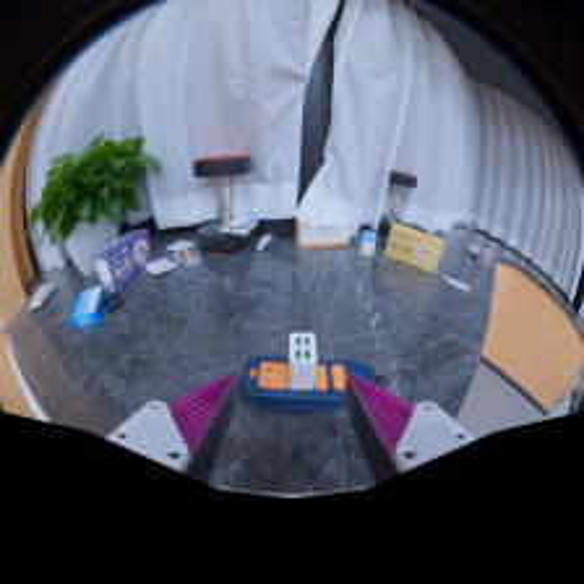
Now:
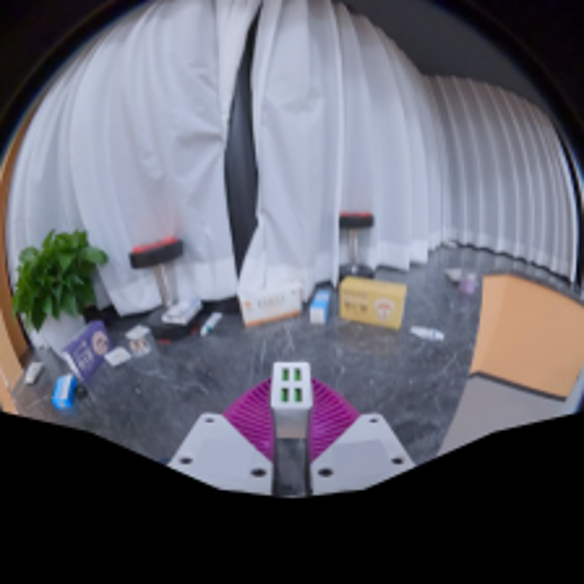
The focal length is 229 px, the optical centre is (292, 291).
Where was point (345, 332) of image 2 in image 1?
[391, 266]
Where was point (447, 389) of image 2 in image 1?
[475, 327]
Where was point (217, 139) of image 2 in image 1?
[301, 80]
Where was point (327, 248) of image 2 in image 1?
[374, 197]
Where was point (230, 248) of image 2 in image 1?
[297, 174]
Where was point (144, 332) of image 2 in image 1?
[189, 245]
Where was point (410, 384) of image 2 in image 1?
[449, 315]
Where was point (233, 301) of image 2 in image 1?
[290, 223]
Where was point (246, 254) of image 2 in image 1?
[311, 183]
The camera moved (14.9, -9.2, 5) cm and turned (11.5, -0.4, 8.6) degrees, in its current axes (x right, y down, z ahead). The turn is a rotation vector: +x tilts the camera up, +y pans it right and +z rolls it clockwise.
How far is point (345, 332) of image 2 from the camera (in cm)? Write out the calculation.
In image 1: (391, 266)
Lens distortion: too large to triangulate
Depth ~ 55.9 cm
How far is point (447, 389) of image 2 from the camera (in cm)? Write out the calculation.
In image 1: (475, 327)
Lens distortion: too large to triangulate
Depth ~ 32.6 cm
